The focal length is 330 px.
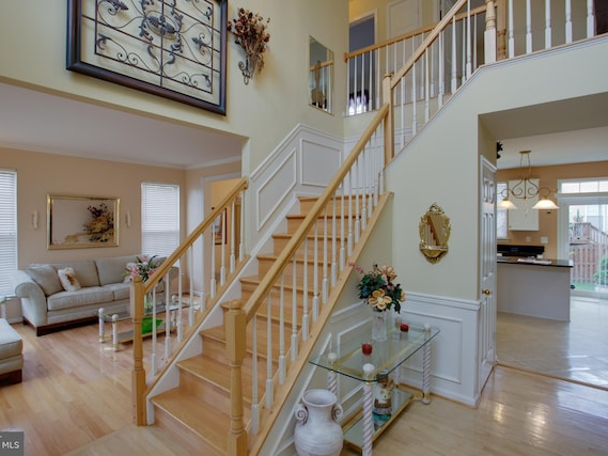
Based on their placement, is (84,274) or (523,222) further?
(523,222)

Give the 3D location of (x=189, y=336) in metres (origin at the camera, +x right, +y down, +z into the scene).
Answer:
(-0.94, 0.89, 2.70)

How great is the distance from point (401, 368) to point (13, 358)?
3.53 metres

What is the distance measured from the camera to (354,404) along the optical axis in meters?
2.57

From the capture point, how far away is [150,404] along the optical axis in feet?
7.94

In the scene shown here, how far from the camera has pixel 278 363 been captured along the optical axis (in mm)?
2229

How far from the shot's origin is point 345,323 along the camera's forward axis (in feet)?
8.25

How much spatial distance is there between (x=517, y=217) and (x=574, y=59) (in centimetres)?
575

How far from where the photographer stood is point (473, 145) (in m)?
2.75

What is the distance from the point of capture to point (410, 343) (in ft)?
8.48

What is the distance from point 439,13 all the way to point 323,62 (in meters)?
2.31

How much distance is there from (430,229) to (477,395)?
1.41 metres

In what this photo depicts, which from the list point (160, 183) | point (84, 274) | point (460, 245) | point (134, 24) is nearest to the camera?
point (134, 24)

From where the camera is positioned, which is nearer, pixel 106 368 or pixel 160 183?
pixel 106 368

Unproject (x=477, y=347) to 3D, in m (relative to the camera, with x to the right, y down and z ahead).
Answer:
(1.41, 0.98, 2.79)

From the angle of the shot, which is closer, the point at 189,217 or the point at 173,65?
the point at 173,65

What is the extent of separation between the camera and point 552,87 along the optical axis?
2.46 m

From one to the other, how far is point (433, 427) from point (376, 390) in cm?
46

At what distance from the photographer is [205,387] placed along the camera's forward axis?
2.39 m

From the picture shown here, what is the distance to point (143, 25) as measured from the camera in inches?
95.1

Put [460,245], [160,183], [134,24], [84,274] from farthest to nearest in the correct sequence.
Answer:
[160,183]
[84,274]
[460,245]
[134,24]

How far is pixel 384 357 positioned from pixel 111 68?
8.92ft

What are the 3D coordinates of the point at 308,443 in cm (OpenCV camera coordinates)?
(2, 122, 189)
